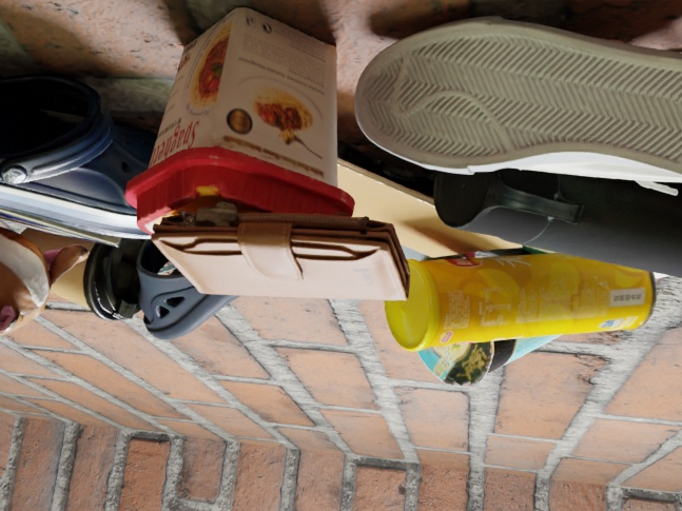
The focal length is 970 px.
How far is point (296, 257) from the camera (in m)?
0.536
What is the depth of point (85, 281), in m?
0.916
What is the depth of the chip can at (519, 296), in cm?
77.6
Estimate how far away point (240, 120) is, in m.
0.531
